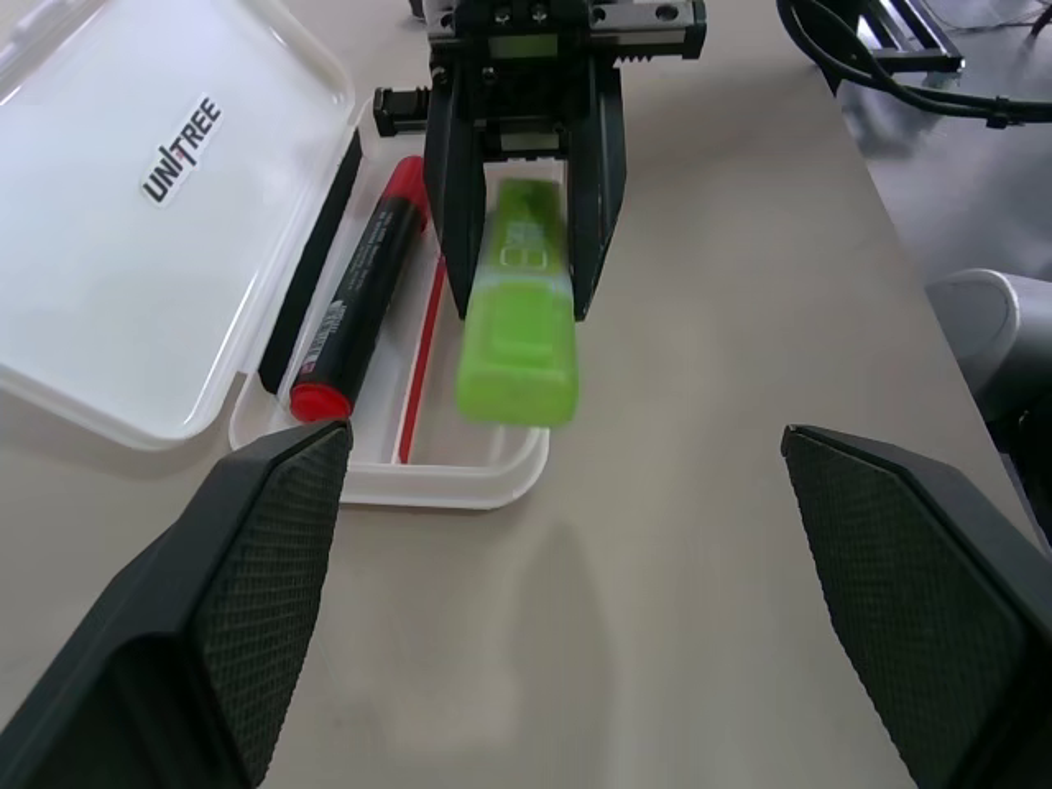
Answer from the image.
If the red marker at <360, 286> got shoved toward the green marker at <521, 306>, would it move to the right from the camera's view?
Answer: yes
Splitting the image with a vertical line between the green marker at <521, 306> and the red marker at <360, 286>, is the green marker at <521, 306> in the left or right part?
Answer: right
